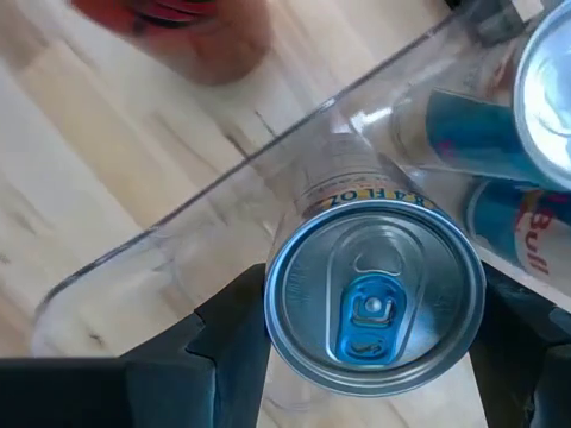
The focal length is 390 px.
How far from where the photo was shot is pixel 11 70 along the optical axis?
9.26 inches

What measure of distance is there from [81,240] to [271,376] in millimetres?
149

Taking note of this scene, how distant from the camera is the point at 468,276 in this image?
8.2 centimetres

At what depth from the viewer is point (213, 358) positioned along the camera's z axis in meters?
0.062

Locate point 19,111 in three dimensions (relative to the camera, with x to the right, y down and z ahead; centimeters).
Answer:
(-15.6, -6.0, 23.9)

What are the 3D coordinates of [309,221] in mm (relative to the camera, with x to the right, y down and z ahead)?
(5, 2, 82)

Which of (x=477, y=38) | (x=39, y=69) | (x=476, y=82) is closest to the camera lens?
(x=476, y=82)

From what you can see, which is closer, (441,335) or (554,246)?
(441,335)

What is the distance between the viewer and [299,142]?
23.1cm

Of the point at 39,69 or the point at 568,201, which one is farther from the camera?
the point at 39,69

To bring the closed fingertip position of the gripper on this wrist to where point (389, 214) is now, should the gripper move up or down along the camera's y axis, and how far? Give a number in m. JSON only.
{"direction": "up", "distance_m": 0.019}

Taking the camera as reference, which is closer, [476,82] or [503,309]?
[503,309]

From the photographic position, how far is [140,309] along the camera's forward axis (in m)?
0.255

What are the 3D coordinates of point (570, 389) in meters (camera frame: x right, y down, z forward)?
(0.041, 0.025, 0.052)

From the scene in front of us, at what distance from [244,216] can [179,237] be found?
43 mm

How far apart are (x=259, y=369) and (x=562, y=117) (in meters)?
0.097

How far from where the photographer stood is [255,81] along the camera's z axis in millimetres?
228

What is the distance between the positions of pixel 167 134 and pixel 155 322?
12.0 cm

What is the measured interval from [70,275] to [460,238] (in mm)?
247

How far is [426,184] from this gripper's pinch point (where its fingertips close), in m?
0.145

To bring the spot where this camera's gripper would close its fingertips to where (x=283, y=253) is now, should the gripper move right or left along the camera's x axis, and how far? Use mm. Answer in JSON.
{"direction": "left", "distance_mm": 20}

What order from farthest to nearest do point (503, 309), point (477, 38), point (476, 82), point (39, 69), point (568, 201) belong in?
point (39, 69) → point (477, 38) → point (568, 201) → point (476, 82) → point (503, 309)

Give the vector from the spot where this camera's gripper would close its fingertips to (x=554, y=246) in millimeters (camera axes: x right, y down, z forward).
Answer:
(91, -5, 41)

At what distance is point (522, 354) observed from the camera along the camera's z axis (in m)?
0.063

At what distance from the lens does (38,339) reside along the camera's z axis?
262mm

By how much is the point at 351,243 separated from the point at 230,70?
0.145m

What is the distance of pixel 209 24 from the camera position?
5.25 inches
